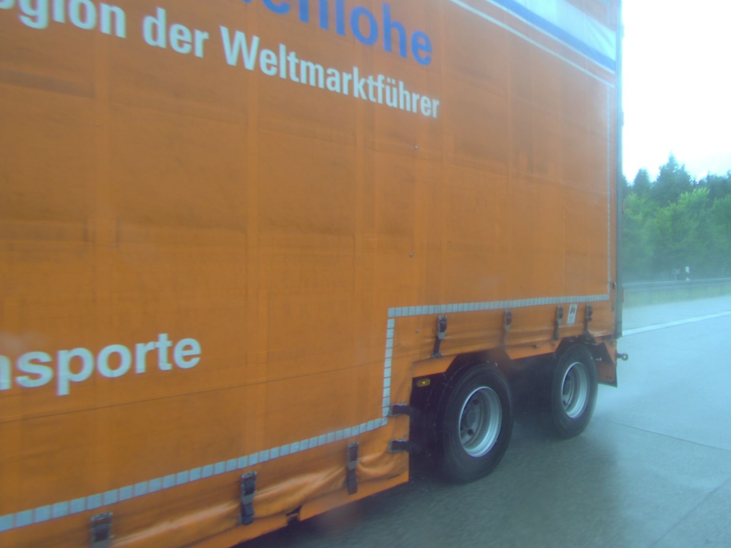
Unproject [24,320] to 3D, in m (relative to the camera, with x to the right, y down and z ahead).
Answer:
(-1.20, 0.16, 1.87)

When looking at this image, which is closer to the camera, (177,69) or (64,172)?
(64,172)

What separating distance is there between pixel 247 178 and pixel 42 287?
2.98 feet

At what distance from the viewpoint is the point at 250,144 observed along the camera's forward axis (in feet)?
7.73

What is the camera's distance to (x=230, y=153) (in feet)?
7.57

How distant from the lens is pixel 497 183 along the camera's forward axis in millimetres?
3436

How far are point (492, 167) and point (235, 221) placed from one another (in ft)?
5.98

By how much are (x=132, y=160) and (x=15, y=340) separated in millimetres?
761

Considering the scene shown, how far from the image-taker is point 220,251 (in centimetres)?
230

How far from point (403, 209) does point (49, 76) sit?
174 cm

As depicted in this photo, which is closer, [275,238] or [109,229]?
[109,229]

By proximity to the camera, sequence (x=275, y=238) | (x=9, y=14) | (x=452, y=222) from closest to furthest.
(x=9, y=14) < (x=275, y=238) < (x=452, y=222)

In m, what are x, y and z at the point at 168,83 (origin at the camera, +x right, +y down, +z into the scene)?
(-0.81, -0.76, 2.13)

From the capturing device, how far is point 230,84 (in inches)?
89.7

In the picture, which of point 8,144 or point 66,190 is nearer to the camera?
point 8,144

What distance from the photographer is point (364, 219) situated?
2.76 meters

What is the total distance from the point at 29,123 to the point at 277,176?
98cm

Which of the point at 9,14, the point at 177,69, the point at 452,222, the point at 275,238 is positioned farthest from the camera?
the point at 452,222

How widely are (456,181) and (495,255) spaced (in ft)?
1.89

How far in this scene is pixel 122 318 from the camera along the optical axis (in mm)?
2033

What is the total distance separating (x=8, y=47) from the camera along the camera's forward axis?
182 centimetres

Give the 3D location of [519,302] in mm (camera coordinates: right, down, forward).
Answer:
(1079, 188, 3541)

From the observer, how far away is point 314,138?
101 inches
